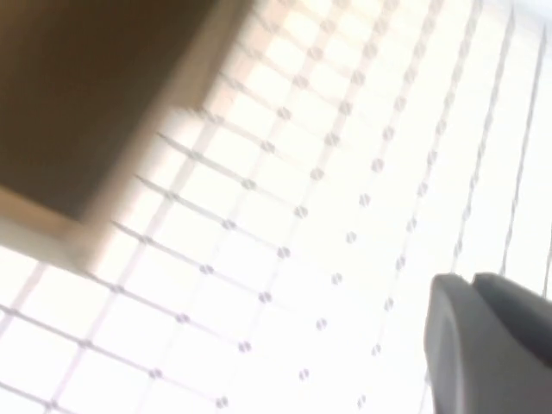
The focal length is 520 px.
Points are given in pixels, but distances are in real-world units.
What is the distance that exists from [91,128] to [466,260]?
32.1 centimetres

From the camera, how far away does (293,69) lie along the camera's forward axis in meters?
0.464

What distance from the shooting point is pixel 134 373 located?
33.4 cm

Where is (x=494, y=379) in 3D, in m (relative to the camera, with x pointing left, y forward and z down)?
(-0.031, 0.072, 0.023)

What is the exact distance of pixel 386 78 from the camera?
497mm

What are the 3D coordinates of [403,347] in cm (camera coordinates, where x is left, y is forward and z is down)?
(-10.2, 40.0, 10.3)

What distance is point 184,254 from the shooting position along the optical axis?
371 mm

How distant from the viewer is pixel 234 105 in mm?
430

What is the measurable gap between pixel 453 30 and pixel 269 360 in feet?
1.316

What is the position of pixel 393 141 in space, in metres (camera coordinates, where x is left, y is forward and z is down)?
(-0.113, 0.471, -0.065)

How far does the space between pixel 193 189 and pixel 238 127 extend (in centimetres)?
6.9

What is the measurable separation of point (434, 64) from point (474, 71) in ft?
0.161

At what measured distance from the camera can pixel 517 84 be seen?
0.555 metres

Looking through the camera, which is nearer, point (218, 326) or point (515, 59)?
point (218, 326)

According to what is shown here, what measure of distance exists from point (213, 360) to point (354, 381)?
105 mm

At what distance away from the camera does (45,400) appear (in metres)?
0.314

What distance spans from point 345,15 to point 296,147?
16.6cm

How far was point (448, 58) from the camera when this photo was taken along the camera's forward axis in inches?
21.04

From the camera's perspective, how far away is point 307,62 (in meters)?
0.472

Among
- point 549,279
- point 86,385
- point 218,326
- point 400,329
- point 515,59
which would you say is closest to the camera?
point 86,385

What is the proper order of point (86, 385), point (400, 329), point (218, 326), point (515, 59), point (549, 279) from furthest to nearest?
point (515, 59), point (549, 279), point (400, 329), point (218, 326), point (86, 385)

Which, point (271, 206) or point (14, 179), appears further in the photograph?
point (271, 206)

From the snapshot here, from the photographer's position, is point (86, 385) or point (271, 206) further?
point (271, 206)
